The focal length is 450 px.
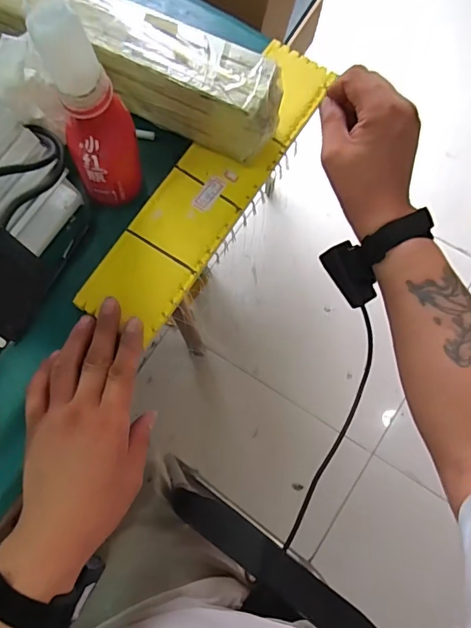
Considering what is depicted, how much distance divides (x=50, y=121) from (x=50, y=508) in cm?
34.4

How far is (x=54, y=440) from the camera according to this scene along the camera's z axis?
34.0 cm

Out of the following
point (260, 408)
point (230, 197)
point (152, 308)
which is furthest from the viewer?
point (260, 408)

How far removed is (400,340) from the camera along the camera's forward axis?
0.458 meters

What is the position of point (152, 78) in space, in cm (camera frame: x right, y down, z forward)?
(-7.6, -20.9, 42.7)

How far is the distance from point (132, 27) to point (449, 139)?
4.146ft

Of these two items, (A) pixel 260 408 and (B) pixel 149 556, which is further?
(A) pixel 260 408

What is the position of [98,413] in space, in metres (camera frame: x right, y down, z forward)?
(-0.111, 0.080, 0.351)

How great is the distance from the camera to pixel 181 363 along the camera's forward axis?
3.842 ft

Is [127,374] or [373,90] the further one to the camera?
[373,90]

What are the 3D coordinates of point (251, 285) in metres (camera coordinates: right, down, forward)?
(0.040, -0.074, 1.264)

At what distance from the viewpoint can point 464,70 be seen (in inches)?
61.67

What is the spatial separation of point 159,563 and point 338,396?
2.570 ft

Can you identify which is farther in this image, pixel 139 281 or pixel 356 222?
pixel 356 222

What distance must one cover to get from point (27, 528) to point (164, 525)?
222 millimetres

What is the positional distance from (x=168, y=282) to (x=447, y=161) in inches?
50.49

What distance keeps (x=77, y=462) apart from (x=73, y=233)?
22.5 centimetres

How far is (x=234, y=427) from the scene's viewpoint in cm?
113.8

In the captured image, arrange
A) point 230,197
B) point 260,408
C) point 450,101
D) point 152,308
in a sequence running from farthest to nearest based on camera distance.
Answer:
point 450,101 → point 260,408 → point 230,197 → point 152,308

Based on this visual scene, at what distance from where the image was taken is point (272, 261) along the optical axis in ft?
4.151

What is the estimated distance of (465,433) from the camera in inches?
15.48

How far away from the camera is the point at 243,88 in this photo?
411 millimetres

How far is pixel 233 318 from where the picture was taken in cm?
125.7
